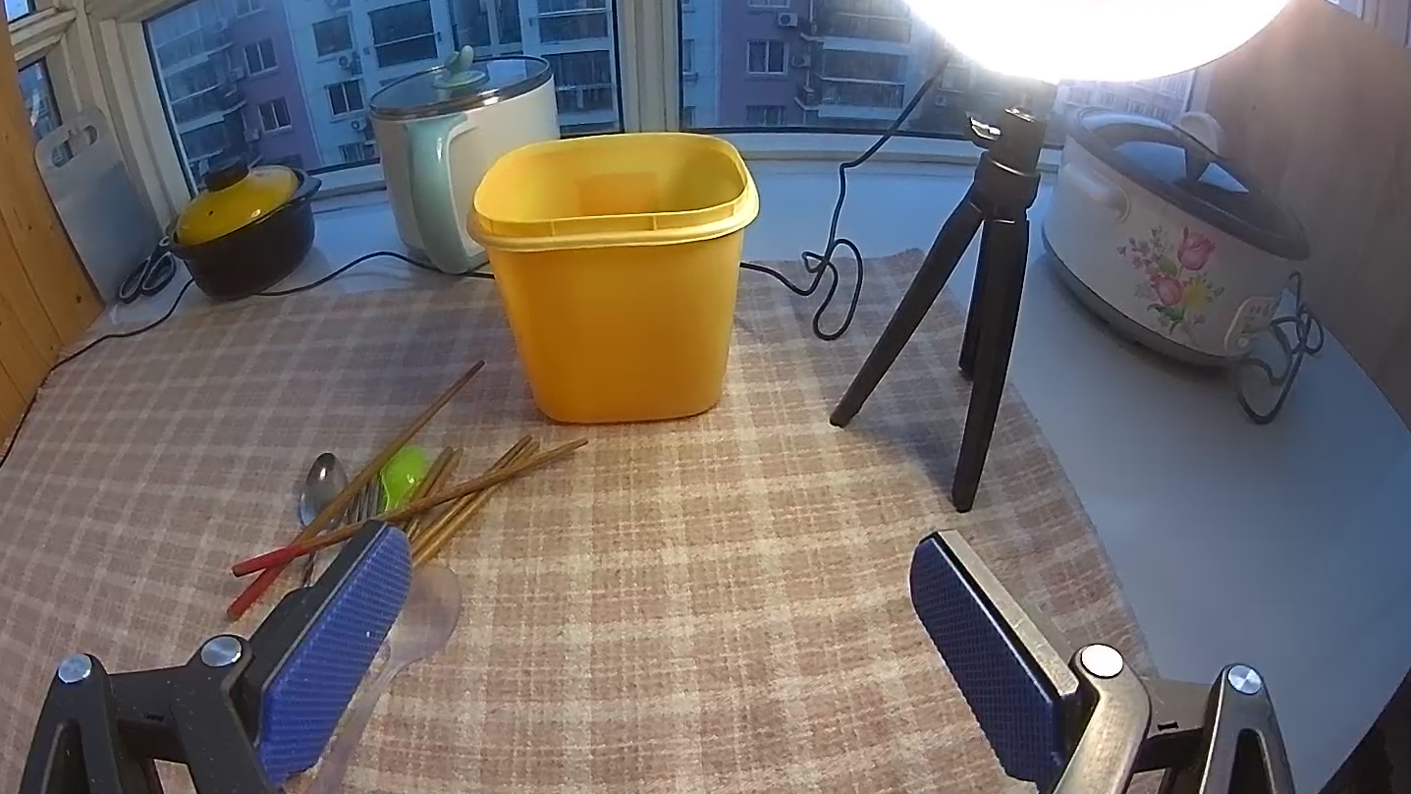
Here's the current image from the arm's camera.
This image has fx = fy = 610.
Q: Using the yellow bin near 615,241 as the anchor, say whether the wooden chopstick near 277,556 is right or left of it in the image.
A: left
Q: If the robot picked up the yellow bin near 615,241 and carried it over to the wooden chopstick near 277,556, would it move up or down in the image?
A: down
Q: Hey, can you tell me if the yellow bin near 615,241 is narrower than 9.5 centimetres?
A: no
